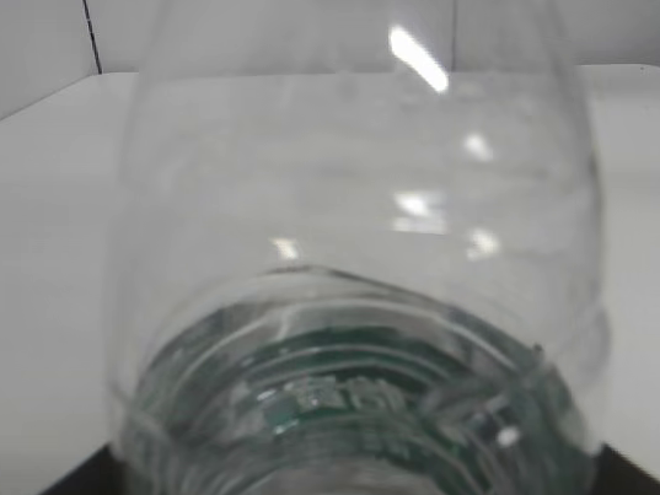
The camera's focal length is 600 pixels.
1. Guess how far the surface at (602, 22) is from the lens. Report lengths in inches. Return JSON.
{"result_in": 23.9}
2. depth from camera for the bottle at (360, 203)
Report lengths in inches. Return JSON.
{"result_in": 13.5}
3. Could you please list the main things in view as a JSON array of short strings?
["clear see-through container", "pale flat surface", "light grey background", "dark shapes at the bottom corners"]
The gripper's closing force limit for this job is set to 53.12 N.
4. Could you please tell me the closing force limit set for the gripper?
The gripper's closing force limit is 53.12 N.
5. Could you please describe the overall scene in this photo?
A clear, see-through object resembling a glass or bottle fills most of the close-up view, with bright reflections on its surface and dark green, ring-like patterns in its lower part. Behind it are a plain pale surface and a light grey background with thin dark vertical lines. Dark shapes show at the bottom corners, and the close object looks somewhat blurry.
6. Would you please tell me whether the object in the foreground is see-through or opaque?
See-through
